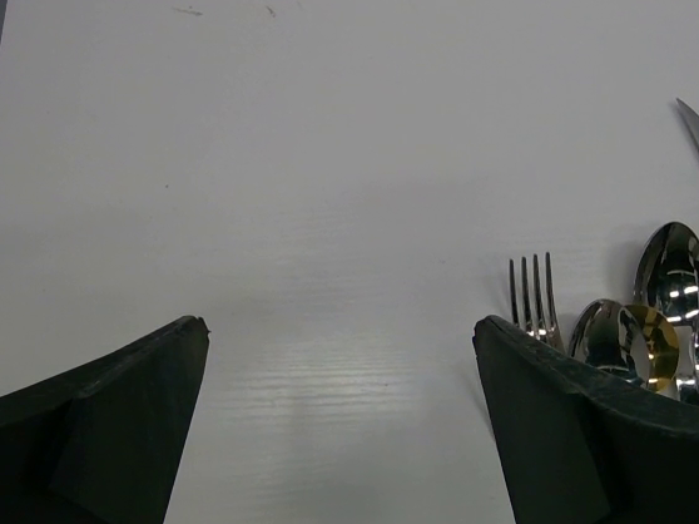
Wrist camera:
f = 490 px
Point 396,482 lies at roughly 238 millimeters from the camera.
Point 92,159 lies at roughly 302 millimeters from the camera.
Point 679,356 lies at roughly 239 millimeters from the camera.
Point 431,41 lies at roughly 317 millimeters from the camera.
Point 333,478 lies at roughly 240 millimeters from the camera.
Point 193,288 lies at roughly 274 millimeters from the camera.
